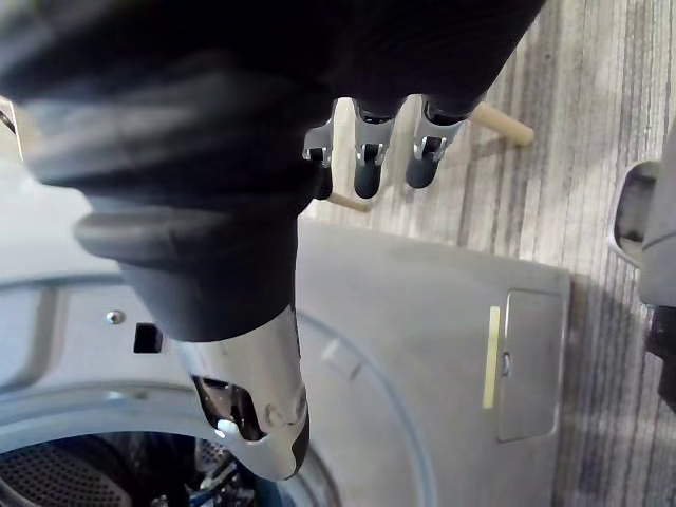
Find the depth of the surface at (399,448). 30.5 centimetres.
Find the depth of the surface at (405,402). 30.9 centimetres.
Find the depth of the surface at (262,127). 4.8 centimetres.
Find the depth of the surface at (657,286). 16.5 centimetres.
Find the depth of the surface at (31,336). 18.2 centimetres.
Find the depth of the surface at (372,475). 28.8 centimetres.
